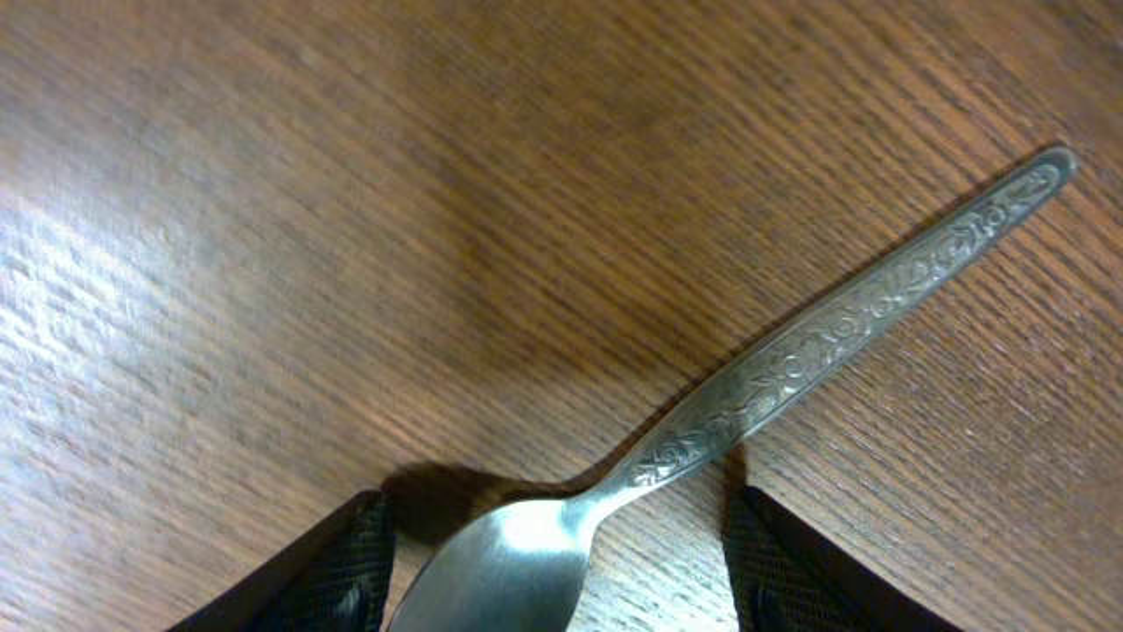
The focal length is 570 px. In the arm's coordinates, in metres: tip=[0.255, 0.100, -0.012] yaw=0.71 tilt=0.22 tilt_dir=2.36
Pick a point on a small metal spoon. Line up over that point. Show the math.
Small metal spoon: at (500, 580)
Going straight down, the gripper lands at: (557, 519)
Offset right in the image ≈ -0.009 m
Offset up in the image ≈ -0.009 m
Image right, in the arm's axes = (cos(yaw), sin(yaw)) = (cos(0.71), sin(0.71)) = (0.758, 0.652)
Image up, in the arm's axes = (-sin(yaw), cos(yaw)) = (-0.652, 0.758)
Move = offset right × image right + offset up × image up = -0.009 × (0.758, 0.652) + (-0.009) × (-0.652, 0.758) = (-0.001, -0.013) m
Target = tip + move = (0.255, 0.100) + (-0.001, -0.013) = (0.254, 0.087) m
Length of the move = √((-0.001)² + (-0.013)²) = 0.013 m
Lined up before moving (within 0.02 m)? 0.013 < 0.02, so yes
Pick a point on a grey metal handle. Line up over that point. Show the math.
Grey metal handle: at (793, 359)
Going straight down, the gripper lands at: (557, 519)
Offset right in the image ≈ 0.037 m
Offset up in the image ≈ 0.028 m
Image right, in the arm's axes = (cos(yaw), sin(yaw)) = (cos(0.71), sin(0.71)) = (0.758, 0.652)
Image up, in the arm's axes = (-sin(yaw), cos(yaw)) = (-0.652, 0.758)
Move = offset right × image right + offset up × image up = 0.037 × (0.758, 0.652) + 0.028 × (-0.652, 0.758) = (0.010, 0.045) m
Target = tip + move = (0.255, 0.100) + (0.010, 0.045) = (0.265, 0.145) m
Length of the move = √(0.010² + 0.045²) = 0.046 m
Lined up before moving (within 0.02 m)? 0.046 ≥ 0.02, so no
